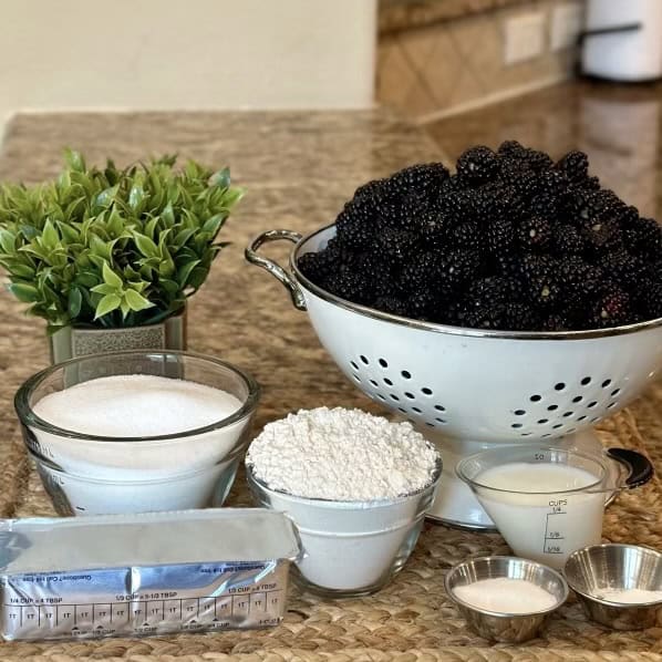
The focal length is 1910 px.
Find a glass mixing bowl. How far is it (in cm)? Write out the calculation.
Position in the image: (145, 456)
Edge pixels: (28, 447), (247, 430)
Size in pixels = sqrt((247 - 28)^2 + (447 - 430)^2) = 220 px
Physical size ≈ 11.8 cm
Distance from the camera = focal length * physical size / size in pixels = 1910 * 11.8 / 220 = 102.4 cm
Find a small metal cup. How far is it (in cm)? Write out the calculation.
Position in the image: (503, 619)
Edge pixels: (445, 586), (561, 603)
Size in pixels = sqrt((561 - 445)^2 + (603 - 586)^2) = 117 px
Physical size ≈ 6.0 cm
Distance from the camera = focal length * physical size / size in pixels = 1910 * 6.0 / 117 = 97.9 cm
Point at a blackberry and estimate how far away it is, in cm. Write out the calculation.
Position in the image: (419, 178)
Edge pixels: (385, 184), (448, 173)
Size in pixels = sqrt((448 - 385)^2 + (184 - 173)^2) = 64 px
Physical size ≈ 3.6 cm
Distance from the camera = focal length * physical size / size in pixels = 1910 * 3.6 / 64 = 107.4 cm
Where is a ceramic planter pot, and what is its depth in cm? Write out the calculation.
Position in the image: (119, 339)
Edge pixels: (50, 347), (185, 331)
Size in pixels = sqrt((185 - 50)^2 + (347 - 331)^2) = 136 px
Physical size ≈ 8.3 cm
Distance from the camera = focal length * physical size / size in pixels = 1910 * 8.3 / 136 = 116.6 cm
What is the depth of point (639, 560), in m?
0.990
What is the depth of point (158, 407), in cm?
105.4
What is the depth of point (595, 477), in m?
1.030
